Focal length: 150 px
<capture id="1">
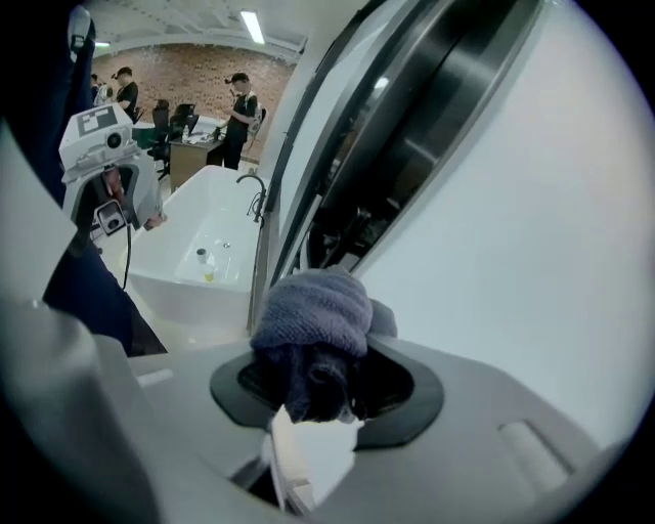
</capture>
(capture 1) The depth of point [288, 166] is 144 centimetres.
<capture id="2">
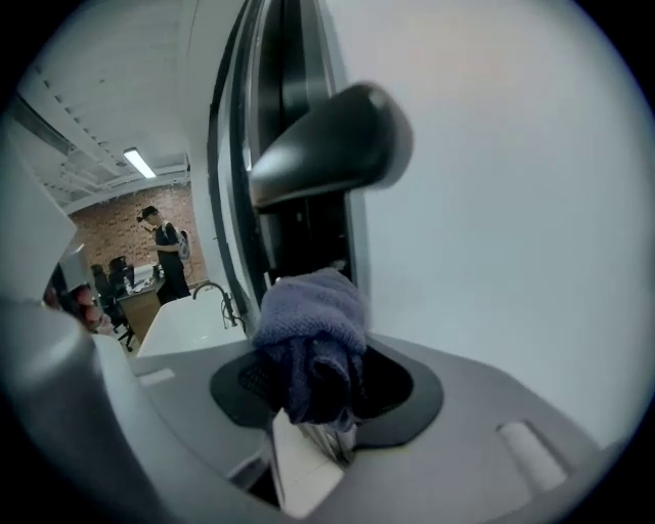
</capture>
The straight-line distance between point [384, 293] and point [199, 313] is 185 centimetres.
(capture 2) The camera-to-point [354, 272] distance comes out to 12 centimetres.
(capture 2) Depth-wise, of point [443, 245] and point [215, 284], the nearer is point [443, 245].
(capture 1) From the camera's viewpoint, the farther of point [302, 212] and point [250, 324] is point [250, 324].
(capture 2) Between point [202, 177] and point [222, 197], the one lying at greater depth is point [202, 177].
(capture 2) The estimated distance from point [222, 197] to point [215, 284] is 93 centimetres.
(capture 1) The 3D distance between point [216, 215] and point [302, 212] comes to 177 centimetres.
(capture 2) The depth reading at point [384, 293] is 11 centimetres.
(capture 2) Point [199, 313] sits 125 centimetres from the camera.
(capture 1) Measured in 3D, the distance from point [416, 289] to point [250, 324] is 115 centimetres.
